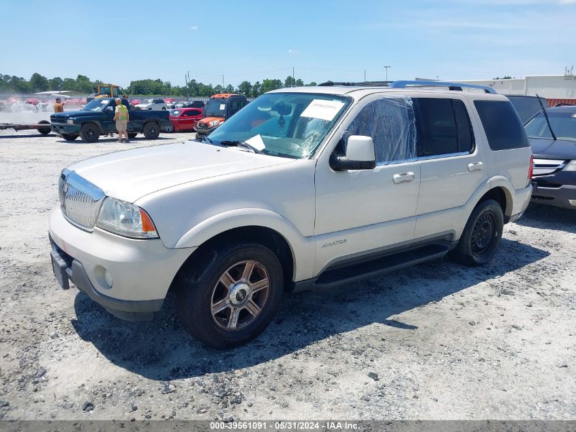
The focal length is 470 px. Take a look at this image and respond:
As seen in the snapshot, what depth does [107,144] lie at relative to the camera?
18.0m

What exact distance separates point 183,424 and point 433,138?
11.2 ft

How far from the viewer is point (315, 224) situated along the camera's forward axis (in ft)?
12.1

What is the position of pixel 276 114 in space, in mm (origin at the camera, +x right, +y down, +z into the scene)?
(-106, -921, 4266)

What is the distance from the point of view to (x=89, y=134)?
18.5 meters

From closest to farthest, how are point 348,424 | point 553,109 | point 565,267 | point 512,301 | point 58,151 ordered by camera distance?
1. point 348,424
2. point 512,301
3. point 565,267
4. point 553,109
5. point 58,151

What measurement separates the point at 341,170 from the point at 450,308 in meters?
1.76

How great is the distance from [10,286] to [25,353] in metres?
1.33

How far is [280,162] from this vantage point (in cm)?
362

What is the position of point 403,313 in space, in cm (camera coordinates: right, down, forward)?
(105, 88, 424)

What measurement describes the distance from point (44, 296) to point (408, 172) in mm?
3492

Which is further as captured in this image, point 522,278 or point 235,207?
point 522,278

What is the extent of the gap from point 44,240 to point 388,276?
4130 millimetres

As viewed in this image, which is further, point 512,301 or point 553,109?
point 553,109

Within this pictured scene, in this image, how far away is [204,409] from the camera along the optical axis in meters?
2.85

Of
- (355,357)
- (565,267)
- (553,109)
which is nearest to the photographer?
(355,357)

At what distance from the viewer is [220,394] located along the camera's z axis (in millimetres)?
2996

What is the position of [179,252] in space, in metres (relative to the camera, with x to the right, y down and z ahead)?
(-0.70, 0.23, 3.03)

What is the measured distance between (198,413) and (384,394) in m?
1.20

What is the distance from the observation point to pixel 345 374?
327cm

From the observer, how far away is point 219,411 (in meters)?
2.84

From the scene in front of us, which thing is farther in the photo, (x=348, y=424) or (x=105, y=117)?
(x=105, y=117)

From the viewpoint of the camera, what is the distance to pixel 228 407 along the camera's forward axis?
9.46ft
